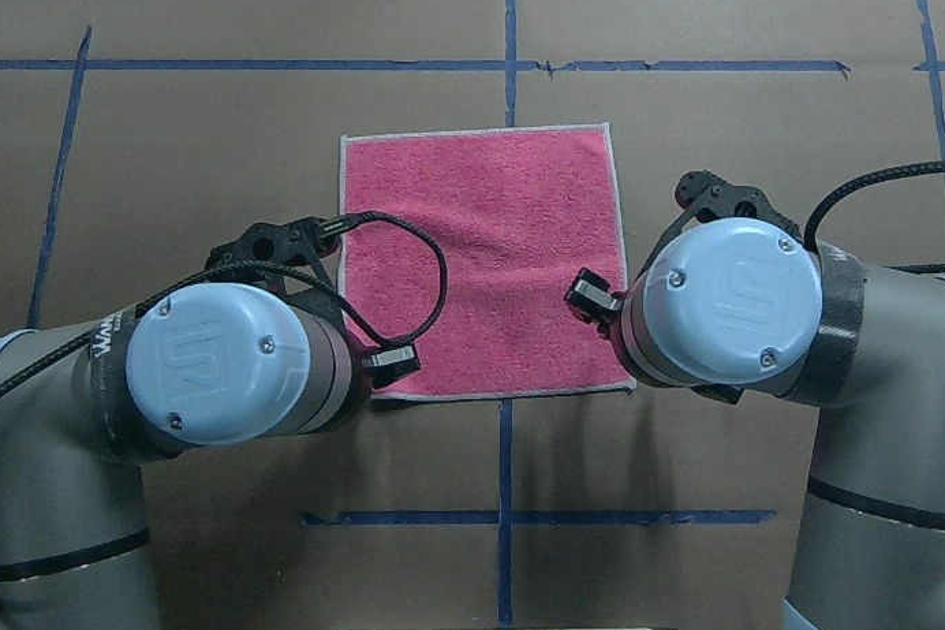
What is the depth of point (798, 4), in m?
0.93
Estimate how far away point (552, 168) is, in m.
0.86
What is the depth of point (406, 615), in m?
0.73
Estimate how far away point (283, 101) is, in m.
0.89
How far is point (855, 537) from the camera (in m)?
0.45
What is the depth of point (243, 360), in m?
0.45
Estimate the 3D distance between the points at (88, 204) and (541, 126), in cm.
40.9
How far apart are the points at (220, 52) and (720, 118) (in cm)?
47.2
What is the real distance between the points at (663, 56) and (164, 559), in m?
0.60
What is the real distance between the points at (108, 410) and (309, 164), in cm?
41.2
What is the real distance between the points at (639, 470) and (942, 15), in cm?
52.6
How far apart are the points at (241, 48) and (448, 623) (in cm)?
53.7
